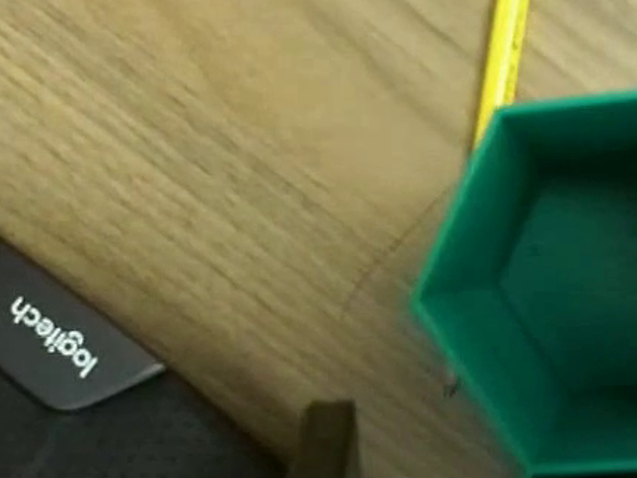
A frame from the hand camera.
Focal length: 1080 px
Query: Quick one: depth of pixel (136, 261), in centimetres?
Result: It's roughly 26.2 centimetres from the lens.
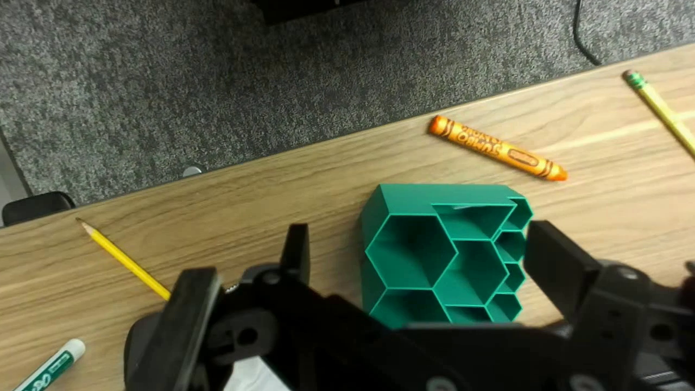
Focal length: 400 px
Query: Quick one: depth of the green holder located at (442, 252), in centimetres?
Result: It's roughly 27.6 centimetres from the lens.
